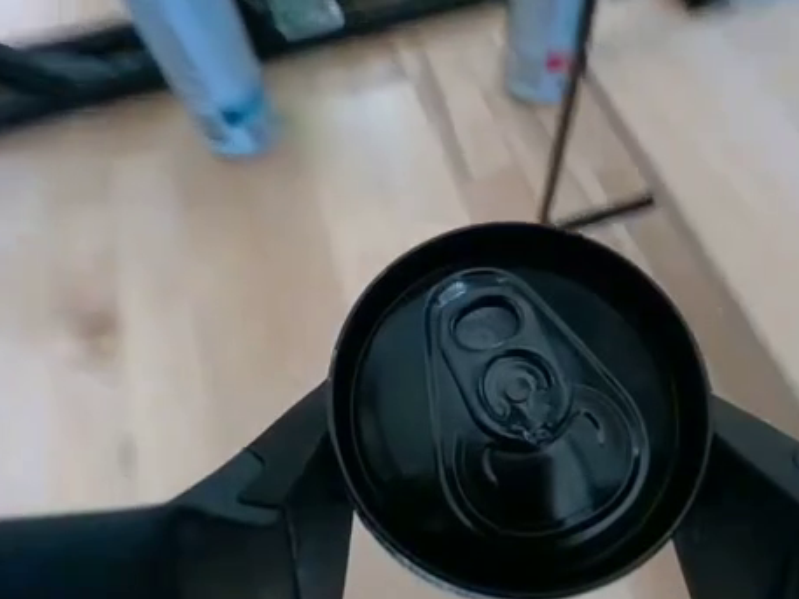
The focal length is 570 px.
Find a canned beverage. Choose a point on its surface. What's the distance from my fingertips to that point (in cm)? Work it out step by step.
Where the fingertips would meet: pixel (496, 411), depth ≈ 10.9 cm
Canned beverage: pixel (191, 28), depth ≈ 33.7 cm
Forward = object depth - fingertip depth = 33.7 - 10.9 = 22.8 cm
Right of the fingertips ≈ -15.9 cm
Down from the fingertips ≈ -18.8 cm
Straight-line distance = √(forward² + right² + down²) = √(22.8² + (-15.9)² + (-18.8)²) = 33.6 cm
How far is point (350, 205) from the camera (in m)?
0.401
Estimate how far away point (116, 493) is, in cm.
31.8
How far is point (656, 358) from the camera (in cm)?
9.0
